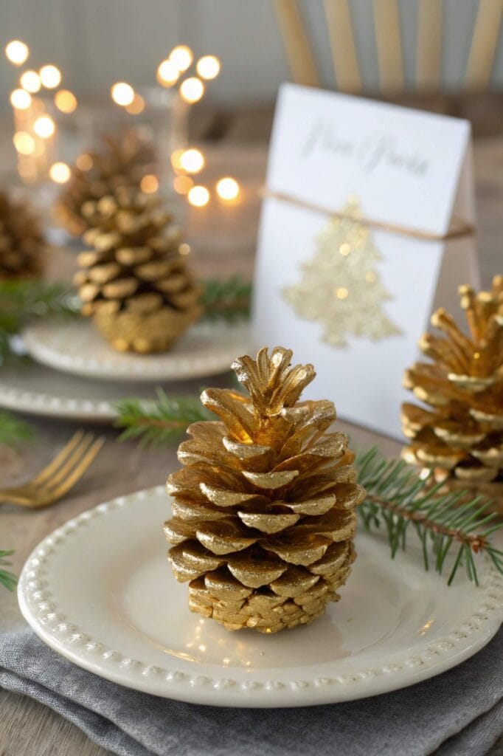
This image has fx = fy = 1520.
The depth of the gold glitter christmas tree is 26 in.
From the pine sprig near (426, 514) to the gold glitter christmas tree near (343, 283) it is 6 in.
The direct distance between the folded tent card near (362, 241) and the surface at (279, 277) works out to 2 in.
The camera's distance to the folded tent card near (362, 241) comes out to 25 in.
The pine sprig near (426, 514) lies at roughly 21 in from the camera.
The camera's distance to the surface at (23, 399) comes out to 25 in.
